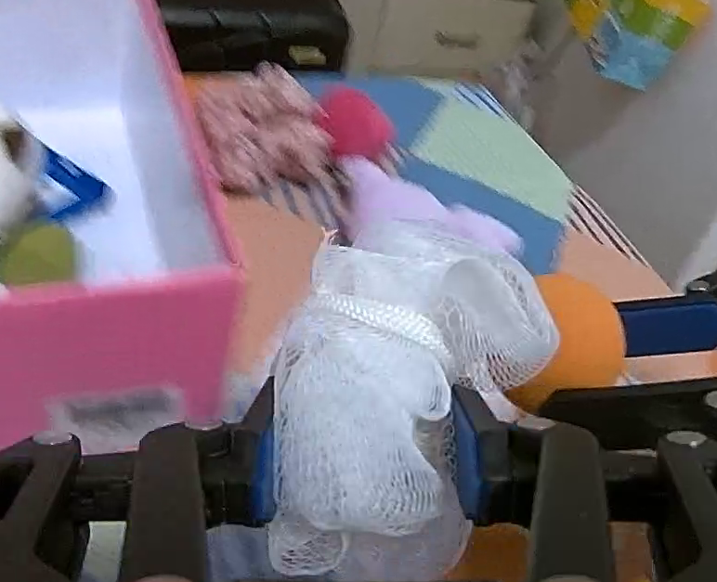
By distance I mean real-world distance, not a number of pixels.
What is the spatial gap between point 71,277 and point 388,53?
1.112 m

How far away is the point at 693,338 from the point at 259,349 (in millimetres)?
202

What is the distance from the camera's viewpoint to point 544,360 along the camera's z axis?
14.8 cm

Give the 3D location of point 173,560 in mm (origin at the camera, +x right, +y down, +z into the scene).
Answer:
(-20, 29, 69)

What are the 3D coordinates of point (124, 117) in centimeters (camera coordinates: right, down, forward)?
(-15.7, -11.4, 43.5)

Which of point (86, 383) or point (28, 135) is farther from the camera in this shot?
point (28, 135)

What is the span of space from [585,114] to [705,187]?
344 mm

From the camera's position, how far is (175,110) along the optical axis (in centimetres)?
28.6

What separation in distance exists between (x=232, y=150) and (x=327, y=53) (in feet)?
2.164

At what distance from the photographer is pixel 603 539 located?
0.073m

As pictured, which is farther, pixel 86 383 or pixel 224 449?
pixel 86 383

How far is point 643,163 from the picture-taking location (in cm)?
108.4

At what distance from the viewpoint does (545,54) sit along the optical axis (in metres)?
1.337

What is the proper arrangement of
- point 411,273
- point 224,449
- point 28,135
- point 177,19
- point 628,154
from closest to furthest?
point 224,449, point 411,273, point 28,135, point 177,19, point 628,154

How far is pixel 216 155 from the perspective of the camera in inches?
15.97

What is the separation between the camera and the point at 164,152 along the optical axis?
31.2cm

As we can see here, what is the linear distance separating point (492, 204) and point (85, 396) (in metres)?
0.324

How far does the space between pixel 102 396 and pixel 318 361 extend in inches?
5.13

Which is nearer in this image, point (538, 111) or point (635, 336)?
point (635, 336)

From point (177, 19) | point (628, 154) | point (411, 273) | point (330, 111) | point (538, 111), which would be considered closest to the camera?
point (411, 273)

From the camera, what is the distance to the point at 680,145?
3.253 ft

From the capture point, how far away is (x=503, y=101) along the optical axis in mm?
1361

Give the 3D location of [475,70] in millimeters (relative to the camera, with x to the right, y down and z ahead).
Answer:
(250, -466, 1402)
